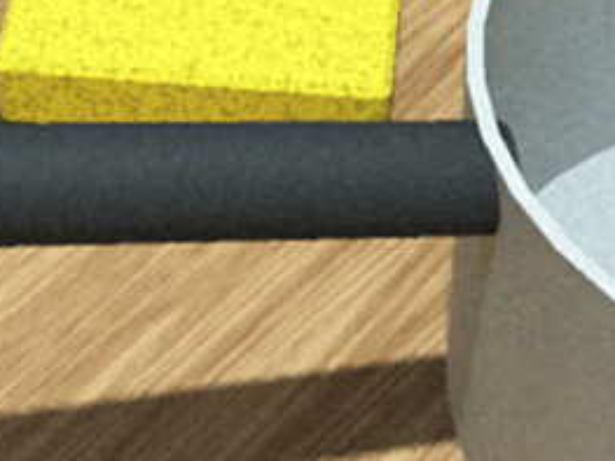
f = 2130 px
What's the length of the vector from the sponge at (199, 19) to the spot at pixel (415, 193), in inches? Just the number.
5.6
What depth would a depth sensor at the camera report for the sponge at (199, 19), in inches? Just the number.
20.1
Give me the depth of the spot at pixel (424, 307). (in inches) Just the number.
19.1
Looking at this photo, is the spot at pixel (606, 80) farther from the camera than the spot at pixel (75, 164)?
yes
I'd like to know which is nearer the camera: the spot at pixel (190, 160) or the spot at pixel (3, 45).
spot at pixel (190, 160)
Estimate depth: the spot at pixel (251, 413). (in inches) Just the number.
18.3
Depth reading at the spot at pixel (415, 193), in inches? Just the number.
15.1
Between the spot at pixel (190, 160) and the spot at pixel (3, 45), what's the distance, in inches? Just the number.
5.7
